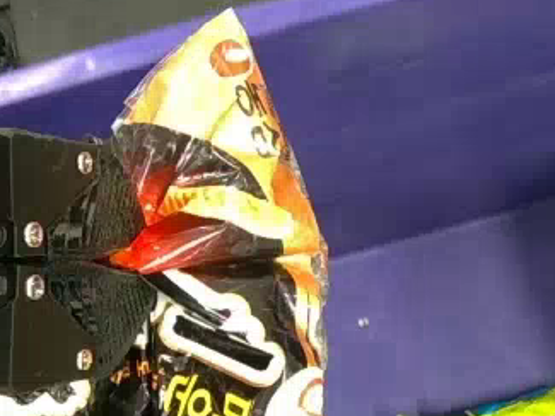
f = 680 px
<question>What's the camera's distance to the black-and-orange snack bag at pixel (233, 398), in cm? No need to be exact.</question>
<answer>I'd say 17 cm.</answer>
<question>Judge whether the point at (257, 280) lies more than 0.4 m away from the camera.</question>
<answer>no</answer>
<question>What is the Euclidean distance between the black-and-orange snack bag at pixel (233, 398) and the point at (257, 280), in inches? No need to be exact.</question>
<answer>Close to 1 in.</answer>
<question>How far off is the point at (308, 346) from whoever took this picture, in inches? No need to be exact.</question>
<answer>It's roughly 7 in from the lens.</answer>
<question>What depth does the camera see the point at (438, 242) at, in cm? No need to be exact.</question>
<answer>That's 37 cm.</answer>
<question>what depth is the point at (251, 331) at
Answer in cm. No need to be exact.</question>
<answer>It's about 17 cm away.</answer>
